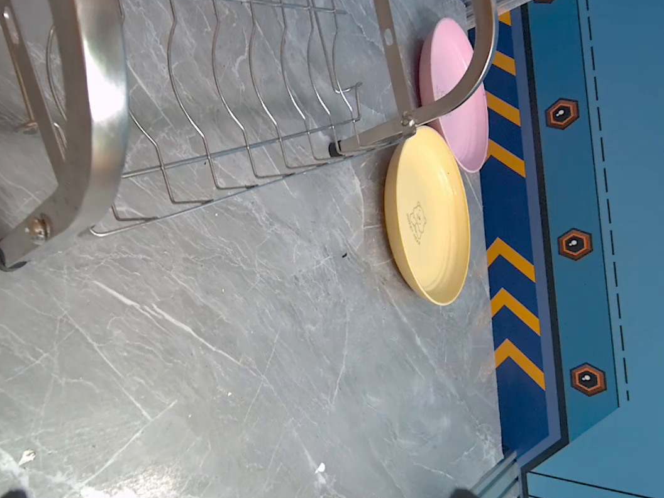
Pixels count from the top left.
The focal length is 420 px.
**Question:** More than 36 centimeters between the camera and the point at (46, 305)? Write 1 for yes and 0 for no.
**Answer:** 0

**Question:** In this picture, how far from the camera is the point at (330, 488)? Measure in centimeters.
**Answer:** Roughly 37 centimeters from the viewpoint.

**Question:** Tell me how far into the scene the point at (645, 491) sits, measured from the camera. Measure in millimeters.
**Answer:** Estimated at 704 millimeters.

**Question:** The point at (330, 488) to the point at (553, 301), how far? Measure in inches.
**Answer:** Looks like 21 inches.

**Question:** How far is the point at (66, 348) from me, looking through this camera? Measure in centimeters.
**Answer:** 20 centimeters, roughly.

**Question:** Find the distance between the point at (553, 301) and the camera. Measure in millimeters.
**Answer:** 776 millimeters, roughly.

